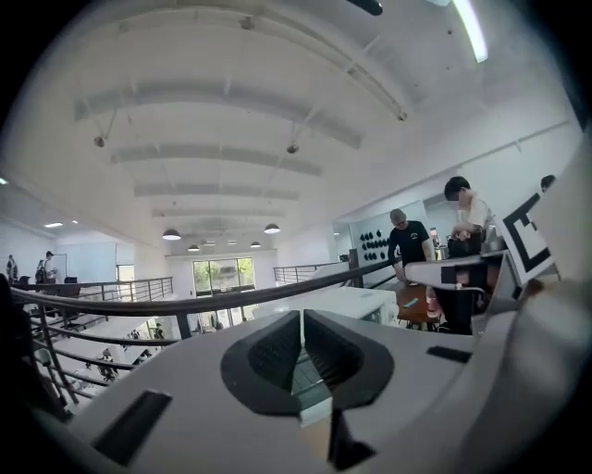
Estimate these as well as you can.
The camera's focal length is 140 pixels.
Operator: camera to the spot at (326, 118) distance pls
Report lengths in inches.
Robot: It's roughly 80.5 in from the lens.
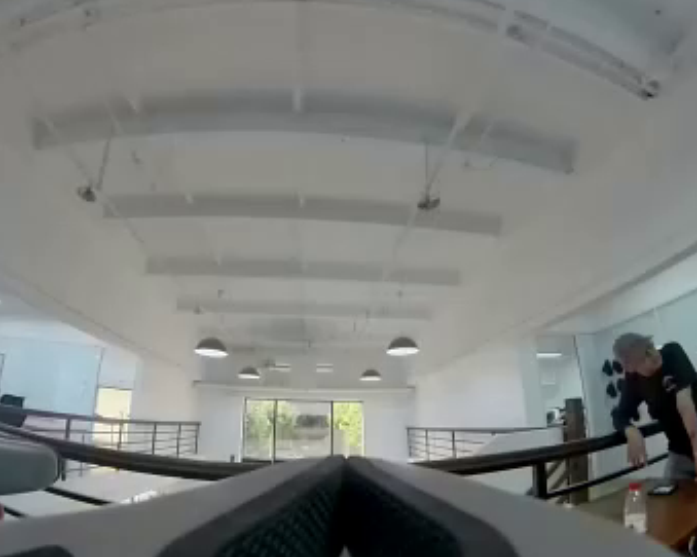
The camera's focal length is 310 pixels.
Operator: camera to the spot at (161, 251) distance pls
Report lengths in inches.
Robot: It's roughly 179.5 in from the lens.
